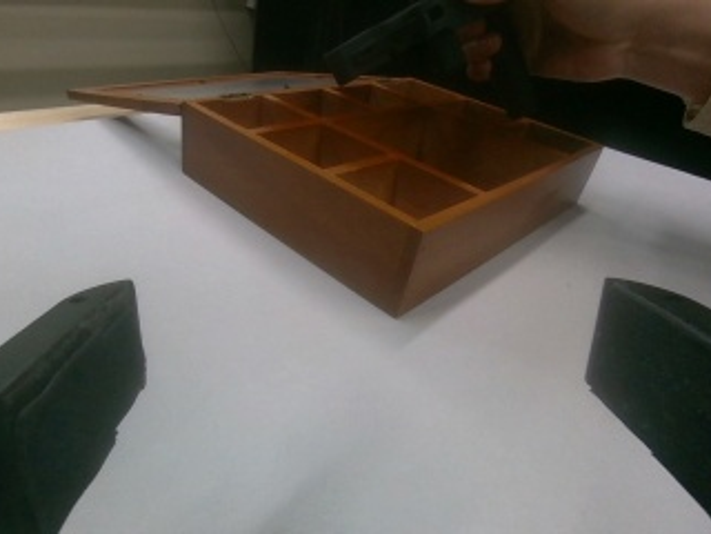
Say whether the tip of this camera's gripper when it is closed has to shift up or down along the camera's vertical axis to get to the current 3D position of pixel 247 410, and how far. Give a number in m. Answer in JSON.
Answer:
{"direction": "down", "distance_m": 0.046}

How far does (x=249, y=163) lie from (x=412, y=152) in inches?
7.07

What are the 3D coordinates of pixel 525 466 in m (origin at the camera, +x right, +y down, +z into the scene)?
(0.063, 0.074, 0.183)

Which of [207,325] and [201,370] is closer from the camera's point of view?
[201,370]

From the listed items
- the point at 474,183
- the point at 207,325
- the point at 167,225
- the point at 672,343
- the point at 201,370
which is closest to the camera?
the point at 672,343

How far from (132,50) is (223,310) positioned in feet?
4.940

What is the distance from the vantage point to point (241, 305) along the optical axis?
225 millimetres

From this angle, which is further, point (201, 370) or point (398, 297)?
point (398, 297)

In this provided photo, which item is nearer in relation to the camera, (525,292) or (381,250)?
(381,250)

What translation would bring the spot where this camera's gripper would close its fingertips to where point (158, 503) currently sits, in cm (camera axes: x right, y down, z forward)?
(-6.0, 6.5, 2.8)

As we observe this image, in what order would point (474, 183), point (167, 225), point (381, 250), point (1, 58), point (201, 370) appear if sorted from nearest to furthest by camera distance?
point (201, 370) → point (381, 250) → point (167, 225) → point (474, 183) → point (1, 58)

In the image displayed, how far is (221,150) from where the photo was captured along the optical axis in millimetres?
292

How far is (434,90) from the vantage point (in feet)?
1.514

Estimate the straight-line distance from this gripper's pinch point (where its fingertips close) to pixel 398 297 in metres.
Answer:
0.122

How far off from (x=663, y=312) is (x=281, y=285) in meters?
0.185

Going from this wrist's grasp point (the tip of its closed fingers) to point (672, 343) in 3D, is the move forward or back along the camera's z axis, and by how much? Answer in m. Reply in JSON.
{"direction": "back", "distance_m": 0.033}

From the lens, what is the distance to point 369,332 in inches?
8.98

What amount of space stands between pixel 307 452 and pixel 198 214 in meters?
0.171

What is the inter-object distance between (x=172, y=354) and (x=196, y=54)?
1.633m

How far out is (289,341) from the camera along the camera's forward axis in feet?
0.696

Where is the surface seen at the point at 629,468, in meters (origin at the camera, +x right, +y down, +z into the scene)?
(0.105, 0.078, 0.194)

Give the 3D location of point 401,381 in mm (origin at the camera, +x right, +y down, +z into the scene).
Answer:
(19, 48, 206)

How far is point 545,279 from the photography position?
304 millimetres

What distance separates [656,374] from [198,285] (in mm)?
195

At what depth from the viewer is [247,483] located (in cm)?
15.3

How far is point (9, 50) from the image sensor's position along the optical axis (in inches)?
46.70

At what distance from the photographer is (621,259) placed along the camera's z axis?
1.137 feet
